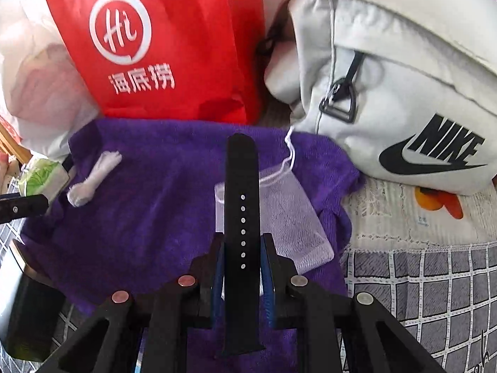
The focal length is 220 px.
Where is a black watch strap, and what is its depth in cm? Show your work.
Pixel: (241, 191)
Opposite edges: (224, 244), (260, 244)
Apparent size = 260 - 224 = 36 px
Physical size ≈ 1.8 cm
Depth = focal length * physical size / apparent size = 220 * 1.8 / 36 = 11.0 cm
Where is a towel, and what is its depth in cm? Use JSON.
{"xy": [154, 198], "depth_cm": 20.9}
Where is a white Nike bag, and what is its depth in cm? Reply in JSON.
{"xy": [407, 85], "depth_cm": 12.0}
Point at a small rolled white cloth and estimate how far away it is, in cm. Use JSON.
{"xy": [94, 179], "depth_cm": 21.8}
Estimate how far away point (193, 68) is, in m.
0.175
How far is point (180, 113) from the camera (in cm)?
22.4
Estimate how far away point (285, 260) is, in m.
0.091
